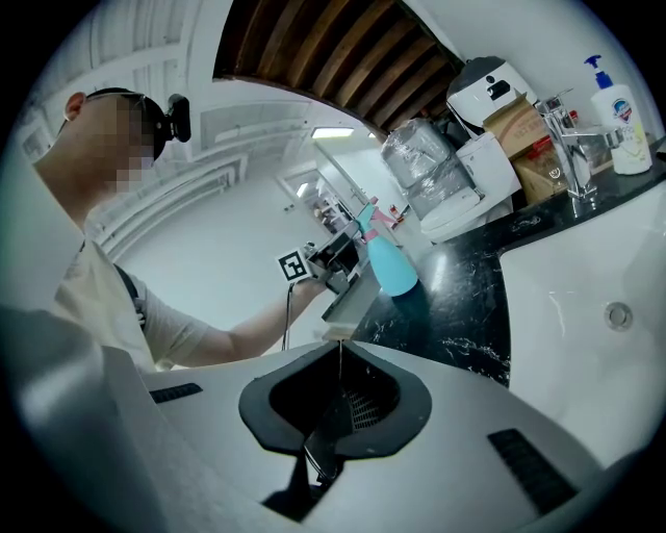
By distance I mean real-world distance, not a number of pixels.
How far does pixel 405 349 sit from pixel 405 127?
1.396 meters

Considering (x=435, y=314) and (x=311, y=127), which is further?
(x=311, y=127)

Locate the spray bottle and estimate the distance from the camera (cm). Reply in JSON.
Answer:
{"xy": [391, 264], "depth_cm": 32.3}

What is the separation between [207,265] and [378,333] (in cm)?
192.6

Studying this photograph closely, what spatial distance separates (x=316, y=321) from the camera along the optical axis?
6.257 feet

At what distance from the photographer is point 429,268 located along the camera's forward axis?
1.104 ft

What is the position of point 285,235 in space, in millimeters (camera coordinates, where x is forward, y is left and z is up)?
(2020, 730, 385)

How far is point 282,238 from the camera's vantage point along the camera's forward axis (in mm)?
1984

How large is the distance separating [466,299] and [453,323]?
4.6 cm

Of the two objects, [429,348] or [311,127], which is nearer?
[429,348]

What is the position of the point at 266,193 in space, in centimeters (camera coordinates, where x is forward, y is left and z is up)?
(203.0, 105.6, 102.9)

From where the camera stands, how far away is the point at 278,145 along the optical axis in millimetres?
2046

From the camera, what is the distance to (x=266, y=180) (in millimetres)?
2078

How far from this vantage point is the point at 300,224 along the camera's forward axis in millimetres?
2189

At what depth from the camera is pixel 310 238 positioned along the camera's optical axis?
2208 mm

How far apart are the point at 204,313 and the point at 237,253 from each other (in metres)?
0.765

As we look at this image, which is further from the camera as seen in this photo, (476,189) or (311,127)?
(311,127)

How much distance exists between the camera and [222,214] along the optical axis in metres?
1.633
